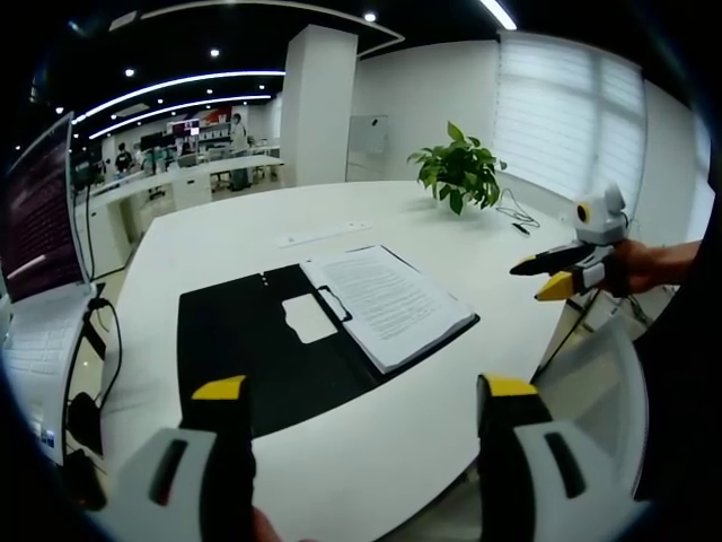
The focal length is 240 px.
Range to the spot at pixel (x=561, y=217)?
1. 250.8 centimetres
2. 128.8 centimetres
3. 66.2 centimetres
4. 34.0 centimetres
2
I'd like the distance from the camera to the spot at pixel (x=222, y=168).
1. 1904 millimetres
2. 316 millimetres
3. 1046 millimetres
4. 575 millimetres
1
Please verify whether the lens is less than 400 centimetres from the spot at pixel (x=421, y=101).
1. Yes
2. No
1
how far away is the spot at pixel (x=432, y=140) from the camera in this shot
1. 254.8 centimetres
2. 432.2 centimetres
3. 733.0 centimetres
1
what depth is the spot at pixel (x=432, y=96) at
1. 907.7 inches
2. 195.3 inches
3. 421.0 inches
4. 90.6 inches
4
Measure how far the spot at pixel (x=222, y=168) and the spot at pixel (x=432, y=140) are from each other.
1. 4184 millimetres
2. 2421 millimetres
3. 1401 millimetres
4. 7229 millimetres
2
